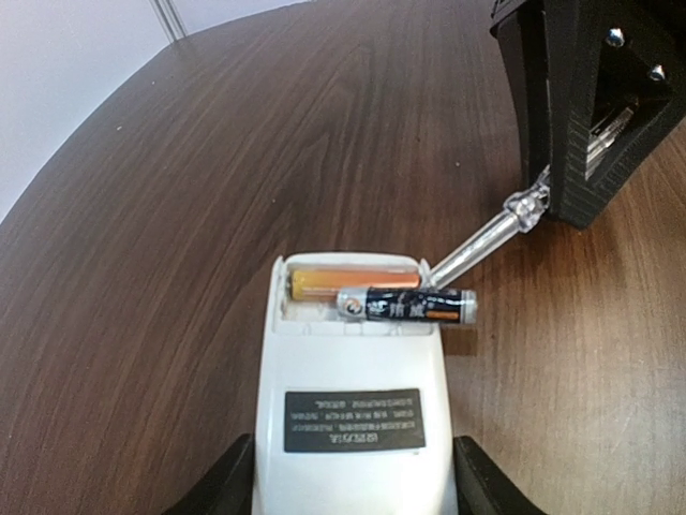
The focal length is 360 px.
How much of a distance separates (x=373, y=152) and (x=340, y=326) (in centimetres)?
11.2

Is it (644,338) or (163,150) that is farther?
(163,150)

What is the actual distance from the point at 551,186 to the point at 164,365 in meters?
0.163

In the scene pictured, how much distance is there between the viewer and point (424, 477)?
0.260ft

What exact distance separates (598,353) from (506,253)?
0.052 m

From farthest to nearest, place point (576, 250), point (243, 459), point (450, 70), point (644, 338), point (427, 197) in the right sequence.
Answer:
point (450, 70), point (427, 197), point (576, 250), point (644, 338), point (243, 459)

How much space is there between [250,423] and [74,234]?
21.8 cm

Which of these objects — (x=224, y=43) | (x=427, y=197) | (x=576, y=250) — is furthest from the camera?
(x=224, y=43)

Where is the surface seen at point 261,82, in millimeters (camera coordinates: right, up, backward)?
(-79, 162, -280)

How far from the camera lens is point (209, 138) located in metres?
0.238

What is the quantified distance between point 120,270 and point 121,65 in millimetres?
512

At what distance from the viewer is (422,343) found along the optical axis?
103mm

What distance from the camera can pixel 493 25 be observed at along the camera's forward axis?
0.398 ft

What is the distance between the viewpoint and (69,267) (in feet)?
0.642

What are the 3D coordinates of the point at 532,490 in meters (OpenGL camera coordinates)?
(0.054, -0.066, -0.084)

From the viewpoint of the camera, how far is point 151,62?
47.8 cm

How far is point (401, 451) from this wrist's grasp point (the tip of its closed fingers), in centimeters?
1.6

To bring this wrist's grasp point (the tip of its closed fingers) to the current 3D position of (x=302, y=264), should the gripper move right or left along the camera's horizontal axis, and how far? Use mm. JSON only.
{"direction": "left", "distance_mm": 18}

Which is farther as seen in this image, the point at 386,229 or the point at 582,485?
the point at 386,229

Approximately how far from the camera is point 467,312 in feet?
0.333

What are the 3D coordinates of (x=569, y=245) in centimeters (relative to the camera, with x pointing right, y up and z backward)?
(8.9, 0.9, -12.8)

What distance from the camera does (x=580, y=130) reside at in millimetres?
90

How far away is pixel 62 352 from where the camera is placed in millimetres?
153

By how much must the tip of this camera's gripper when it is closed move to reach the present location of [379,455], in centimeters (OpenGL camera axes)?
(0.6, 0.6, 1.0)

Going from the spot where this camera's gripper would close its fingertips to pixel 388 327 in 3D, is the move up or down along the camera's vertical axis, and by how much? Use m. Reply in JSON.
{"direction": "up", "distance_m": 0.035}

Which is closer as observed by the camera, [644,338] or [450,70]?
[644,338]

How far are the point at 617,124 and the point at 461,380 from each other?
0.353 feet
